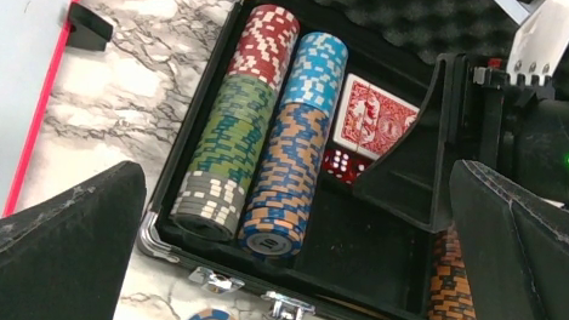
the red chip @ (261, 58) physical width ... 37 mm
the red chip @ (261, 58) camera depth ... 360 mm
